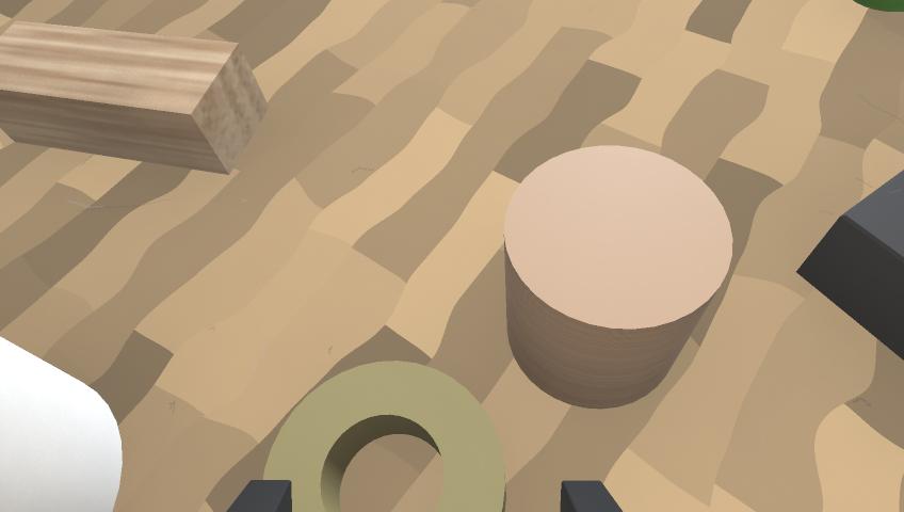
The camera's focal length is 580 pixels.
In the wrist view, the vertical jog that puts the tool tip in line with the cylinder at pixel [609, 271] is 6 centimetres up.
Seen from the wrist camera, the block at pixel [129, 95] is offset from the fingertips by 11 centimetres left.
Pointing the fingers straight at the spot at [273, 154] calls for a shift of 6 centimetres left and 9 centimetres up.
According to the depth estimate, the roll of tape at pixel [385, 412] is 16 centimetres from the camera.
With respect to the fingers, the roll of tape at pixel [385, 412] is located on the left.
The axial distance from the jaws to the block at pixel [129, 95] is 10 centimetres.
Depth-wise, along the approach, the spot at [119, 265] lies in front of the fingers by 9 centimetres.
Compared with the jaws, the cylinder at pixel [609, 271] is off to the right.
